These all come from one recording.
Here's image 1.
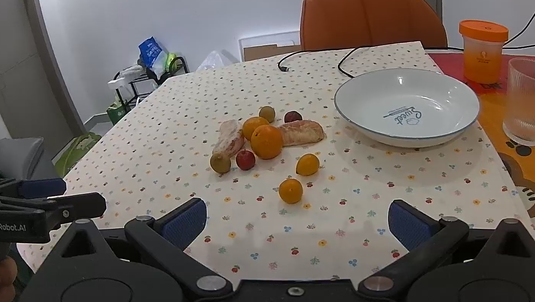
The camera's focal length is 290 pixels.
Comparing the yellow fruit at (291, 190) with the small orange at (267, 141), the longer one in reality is the small orange.
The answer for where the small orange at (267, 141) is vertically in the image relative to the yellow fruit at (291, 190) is up.
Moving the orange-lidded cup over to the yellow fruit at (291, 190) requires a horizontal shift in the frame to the left.
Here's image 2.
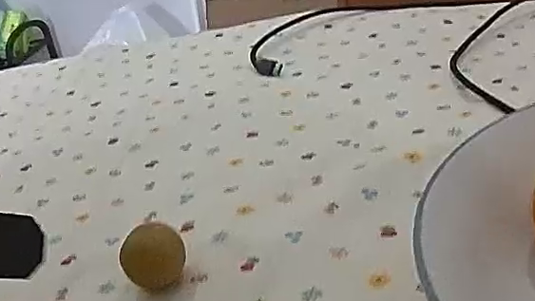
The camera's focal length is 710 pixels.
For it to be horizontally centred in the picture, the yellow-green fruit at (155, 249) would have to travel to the right.
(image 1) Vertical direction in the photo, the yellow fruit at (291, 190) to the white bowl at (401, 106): up.
